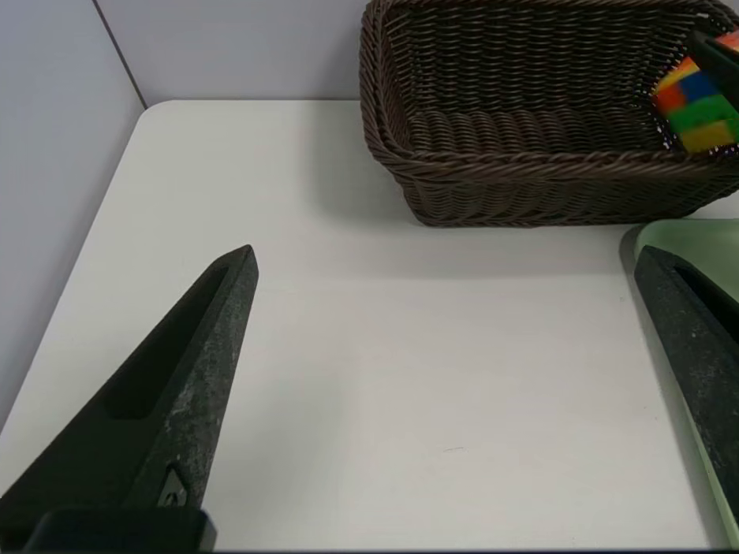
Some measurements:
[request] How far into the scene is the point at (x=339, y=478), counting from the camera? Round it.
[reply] 0.30 m
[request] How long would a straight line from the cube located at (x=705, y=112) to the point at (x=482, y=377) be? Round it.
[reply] 0.22 m
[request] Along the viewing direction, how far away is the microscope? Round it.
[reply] microscope not visible
